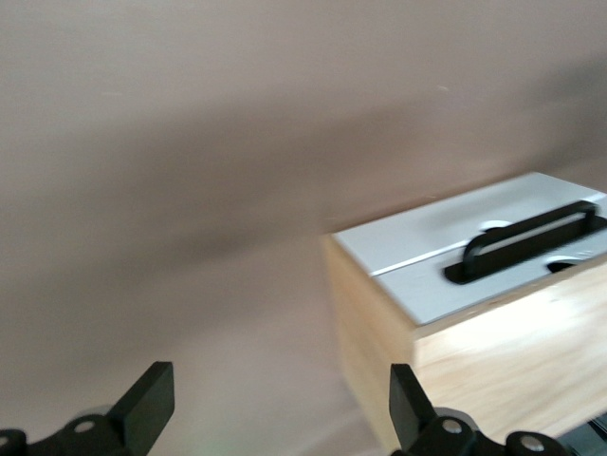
How far away from the fingertips is the wooden box near <506, 347>? A rough figure will do. Write numbers in words.
twenty-six centimetres
